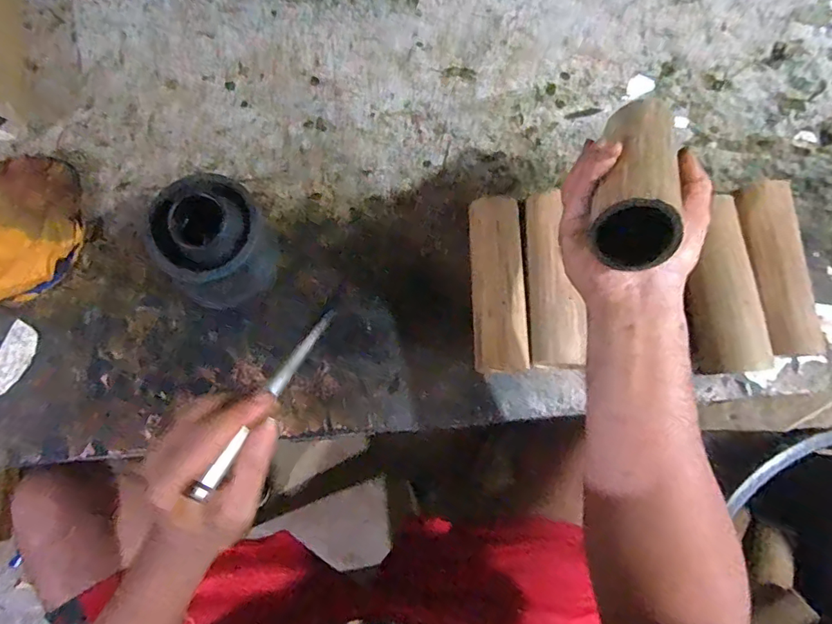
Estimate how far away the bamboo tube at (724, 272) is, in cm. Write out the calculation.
Endpoints: (715, 195), (750, 371)
True size: about 18.2 cm
Size in the image = sqrt((750 - 715)^2 + (371 - 195)^2) = 179 px
Focal length: about 470 px
Depth = focal length * true size / size in the image = 470 * 18.2 / 179 = 47.8 cm
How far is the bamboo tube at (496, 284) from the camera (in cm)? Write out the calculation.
Endpoints: (492, 196), (502, 371)
True size: about 17.9 cm
Size in the image = sqrt((502 - 492)^2 + (371 - 196)^2) = 175 px
Depth = focal length * true size / size in the image = 470 * 17.9 / 175 = 48.1 cm
